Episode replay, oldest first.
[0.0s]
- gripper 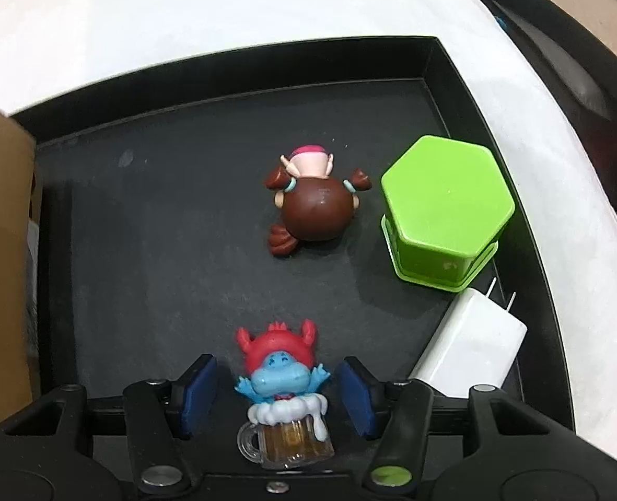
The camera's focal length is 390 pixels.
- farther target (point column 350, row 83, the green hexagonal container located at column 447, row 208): point column 350, row 83
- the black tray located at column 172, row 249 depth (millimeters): 180
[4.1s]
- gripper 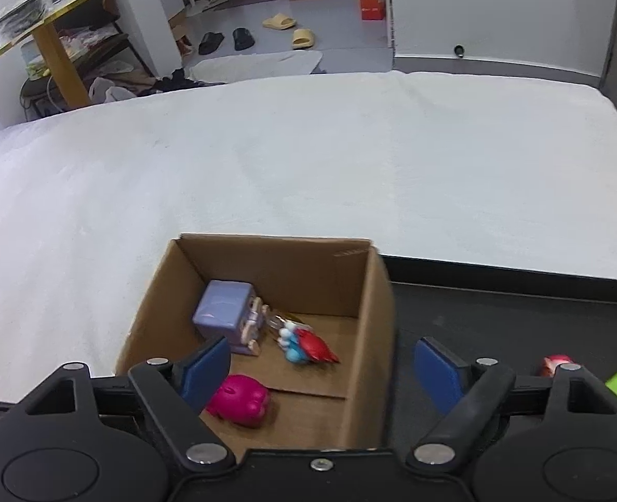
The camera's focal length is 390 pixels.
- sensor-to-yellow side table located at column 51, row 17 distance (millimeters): 637
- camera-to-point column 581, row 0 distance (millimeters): 940
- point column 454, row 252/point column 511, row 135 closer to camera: point column 454, row 252
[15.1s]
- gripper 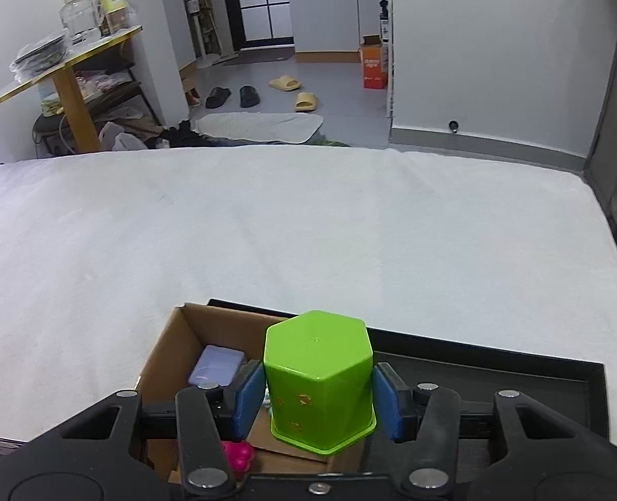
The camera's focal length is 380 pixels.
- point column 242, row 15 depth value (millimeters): 2778
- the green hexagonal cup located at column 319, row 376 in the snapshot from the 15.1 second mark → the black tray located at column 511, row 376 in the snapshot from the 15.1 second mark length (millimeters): 276
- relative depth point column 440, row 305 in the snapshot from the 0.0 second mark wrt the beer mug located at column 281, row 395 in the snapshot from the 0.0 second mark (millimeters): 50
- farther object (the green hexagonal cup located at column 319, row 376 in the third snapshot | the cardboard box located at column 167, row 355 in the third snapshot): cardboard box
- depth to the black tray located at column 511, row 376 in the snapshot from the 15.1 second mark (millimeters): 307
